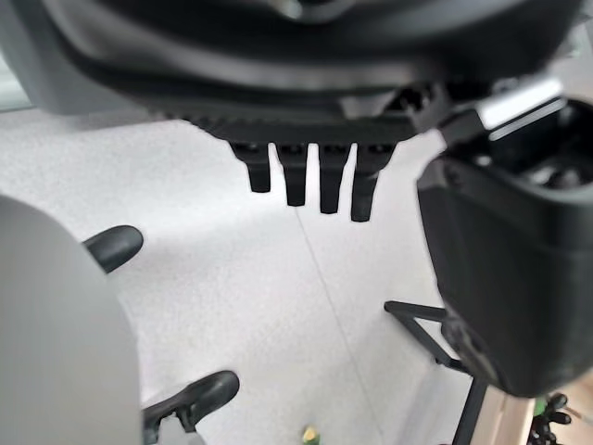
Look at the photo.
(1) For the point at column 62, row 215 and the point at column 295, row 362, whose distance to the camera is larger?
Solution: the point at column 295, row 362
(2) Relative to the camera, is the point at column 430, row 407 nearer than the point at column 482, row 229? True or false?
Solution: false
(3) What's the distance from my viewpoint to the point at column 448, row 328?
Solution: 9.7 cm
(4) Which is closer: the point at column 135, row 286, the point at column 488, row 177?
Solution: the point at column 488, row 177
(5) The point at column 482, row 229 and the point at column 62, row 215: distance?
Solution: 60.8 cm
